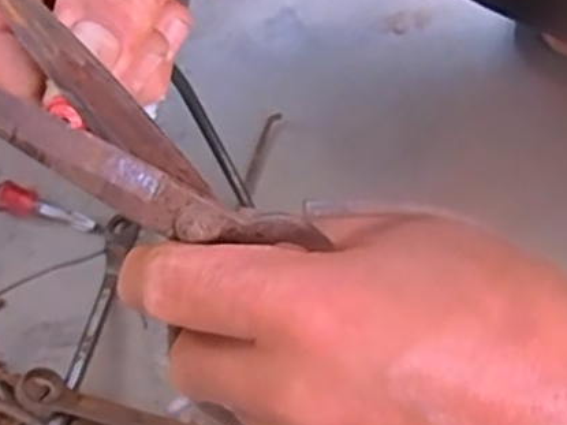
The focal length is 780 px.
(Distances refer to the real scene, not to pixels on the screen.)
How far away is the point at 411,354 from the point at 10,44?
0.432 feet

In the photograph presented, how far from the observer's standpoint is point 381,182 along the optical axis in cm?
65.3

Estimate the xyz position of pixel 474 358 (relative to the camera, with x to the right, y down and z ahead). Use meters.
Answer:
(0.048, 0.037, 0.193)

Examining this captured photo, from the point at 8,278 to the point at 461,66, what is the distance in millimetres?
424

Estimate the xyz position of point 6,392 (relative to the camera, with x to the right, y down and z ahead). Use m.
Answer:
(-0.211, 0.138, 0.583)

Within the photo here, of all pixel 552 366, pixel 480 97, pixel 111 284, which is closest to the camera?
pixel 552 366

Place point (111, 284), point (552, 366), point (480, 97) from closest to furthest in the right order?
point (552, 366) → point (111, 284) → point (480, 97)

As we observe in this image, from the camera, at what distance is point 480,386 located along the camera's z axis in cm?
19.3

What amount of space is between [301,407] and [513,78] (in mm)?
560

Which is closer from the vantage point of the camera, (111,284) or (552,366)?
(552,366)

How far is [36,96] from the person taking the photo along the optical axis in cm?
21.1

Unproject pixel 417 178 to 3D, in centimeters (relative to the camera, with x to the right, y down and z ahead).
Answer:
(11.2, -2.7, 65.4)

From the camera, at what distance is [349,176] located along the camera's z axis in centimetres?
65.2

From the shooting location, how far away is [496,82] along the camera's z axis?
0.692 meters

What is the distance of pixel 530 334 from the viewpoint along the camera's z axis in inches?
7.72

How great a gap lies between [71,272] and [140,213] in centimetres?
42.5

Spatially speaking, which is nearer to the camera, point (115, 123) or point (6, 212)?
point (115, 123)

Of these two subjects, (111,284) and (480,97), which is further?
(480,97)

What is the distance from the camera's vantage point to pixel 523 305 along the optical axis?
19.9 cm

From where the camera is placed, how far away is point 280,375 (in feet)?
0.655

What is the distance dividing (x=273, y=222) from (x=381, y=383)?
0.057m

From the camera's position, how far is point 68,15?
0.672 ft

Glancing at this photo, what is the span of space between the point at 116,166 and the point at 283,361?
68 millimetres
